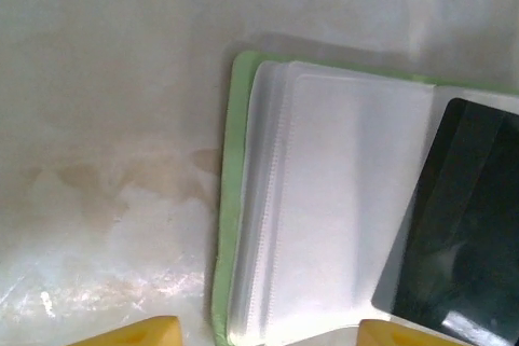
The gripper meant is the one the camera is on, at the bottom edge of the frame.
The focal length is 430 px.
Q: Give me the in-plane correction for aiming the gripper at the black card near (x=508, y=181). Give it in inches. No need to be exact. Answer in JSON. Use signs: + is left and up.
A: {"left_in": -3, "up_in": 0}
